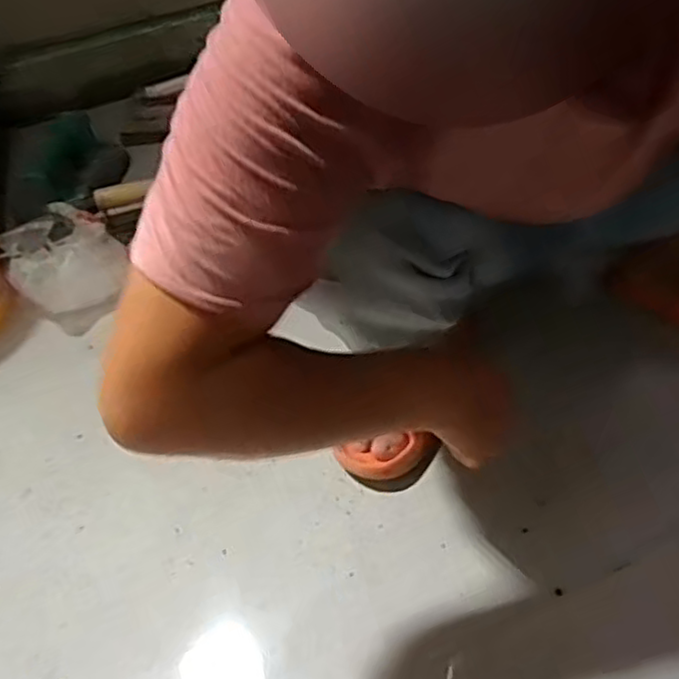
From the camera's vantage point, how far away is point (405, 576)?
66.3 centimetres

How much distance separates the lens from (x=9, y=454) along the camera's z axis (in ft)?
2.804

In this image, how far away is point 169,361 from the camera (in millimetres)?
448

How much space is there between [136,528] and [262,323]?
0.406 metres

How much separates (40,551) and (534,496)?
518 millimetres

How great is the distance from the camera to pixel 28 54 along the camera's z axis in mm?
1332

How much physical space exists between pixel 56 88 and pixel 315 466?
100.6cm

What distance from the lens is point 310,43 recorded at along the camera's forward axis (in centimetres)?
31.8

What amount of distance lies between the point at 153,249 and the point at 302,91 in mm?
125

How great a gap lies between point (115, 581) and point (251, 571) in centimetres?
13.6

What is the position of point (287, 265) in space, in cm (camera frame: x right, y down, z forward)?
(-2.7, -4.3, 41.2)

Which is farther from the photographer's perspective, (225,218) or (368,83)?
(225,218)

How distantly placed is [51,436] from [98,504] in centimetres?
12.2

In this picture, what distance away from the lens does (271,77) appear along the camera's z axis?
0.377m

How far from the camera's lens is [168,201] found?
1.364 feet

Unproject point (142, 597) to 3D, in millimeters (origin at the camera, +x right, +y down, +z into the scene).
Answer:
(-186, 253, 703)

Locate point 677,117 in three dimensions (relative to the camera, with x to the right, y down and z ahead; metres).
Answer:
(0.255, -0.166, 0.491)

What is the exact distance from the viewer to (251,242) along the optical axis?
0.400 metres

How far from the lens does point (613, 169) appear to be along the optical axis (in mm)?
495
